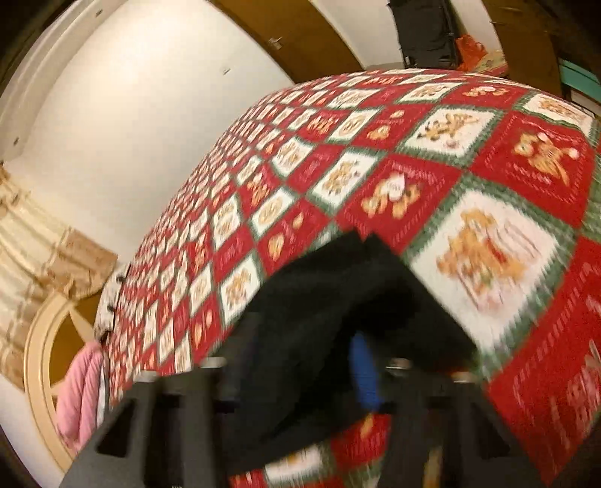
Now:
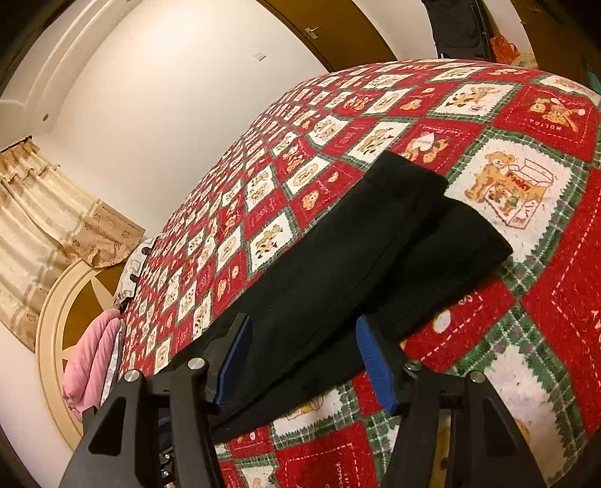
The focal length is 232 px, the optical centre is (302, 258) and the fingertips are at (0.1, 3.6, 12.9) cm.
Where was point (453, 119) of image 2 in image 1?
[426, 159]
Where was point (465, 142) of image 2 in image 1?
[439, 192]
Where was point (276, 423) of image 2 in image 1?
[268, 470]
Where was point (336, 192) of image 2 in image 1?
[302, 240]
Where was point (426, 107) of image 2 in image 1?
[395, 137]
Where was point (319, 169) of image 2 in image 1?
[283, 206]
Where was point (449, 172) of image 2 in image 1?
[420, 232]
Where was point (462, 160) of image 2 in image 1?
[435, 217]
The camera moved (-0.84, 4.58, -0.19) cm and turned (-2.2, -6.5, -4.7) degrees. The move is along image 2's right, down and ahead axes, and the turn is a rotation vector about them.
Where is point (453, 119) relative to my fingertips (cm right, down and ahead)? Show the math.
Same point in image 1: (426, 159)
Lens distortion: too large to triangulate
Depth by eye ≈ 15.0 cm
Right of the camera ≈ 13.9 cm
Down from the camera ≈ -12.7 cm
From the fingertips = (right, down, depth) - fingertips = (13.9, -12.7, 15.0) - (0.1, 3.6, 12.9) = (13.8, -16.3, 2.1) cm
Between the fingers? no
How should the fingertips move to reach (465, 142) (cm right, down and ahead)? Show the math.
Same point in image 1: (439, 192)
Lens distortion: too large to triangulate
Depth by eye ≈ 12.7 cm
Right of the camera ≈ 12.4 cm
Down from the camera ≈ -8.8 cm
From the fingertips = (right, down, depth) - fingertips = (12.4, -8.8, 12.7) - (0.1, 3.6, 12.9) = (12.3, -12.4, -0.2) cm
Between the fingers? no
